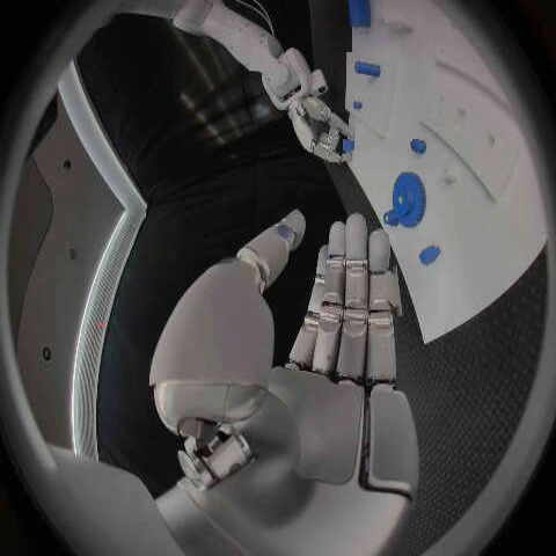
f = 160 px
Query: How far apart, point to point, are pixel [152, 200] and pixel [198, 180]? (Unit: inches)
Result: Measured in 3D, the distance from pixel [152, 200] to pixel [198, 180] is 28.3 in.
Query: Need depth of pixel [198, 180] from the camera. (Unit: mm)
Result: The depth of pixel [198, 180] is 1423 mm.
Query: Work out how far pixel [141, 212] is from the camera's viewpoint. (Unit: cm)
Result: Pixel [141, 212] appears at a camera distance of 138.4 cm.
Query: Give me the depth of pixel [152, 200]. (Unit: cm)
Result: The camera is separated from pixel [152, 200] by 148.5 cm.
